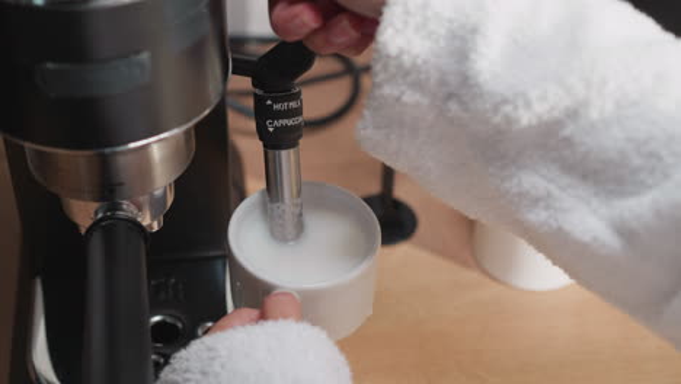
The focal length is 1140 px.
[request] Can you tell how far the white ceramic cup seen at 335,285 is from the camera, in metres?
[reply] 0.61 metres
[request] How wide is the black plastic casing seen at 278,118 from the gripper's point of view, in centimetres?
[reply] 2 centimetres
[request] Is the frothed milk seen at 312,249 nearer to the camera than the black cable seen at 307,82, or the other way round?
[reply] the frothed milk
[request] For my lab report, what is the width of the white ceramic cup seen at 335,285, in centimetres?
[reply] 8 centimetres
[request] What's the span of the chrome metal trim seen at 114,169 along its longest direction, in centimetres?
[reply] 7 centimetres
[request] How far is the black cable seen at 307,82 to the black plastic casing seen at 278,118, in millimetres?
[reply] 318 millimetres
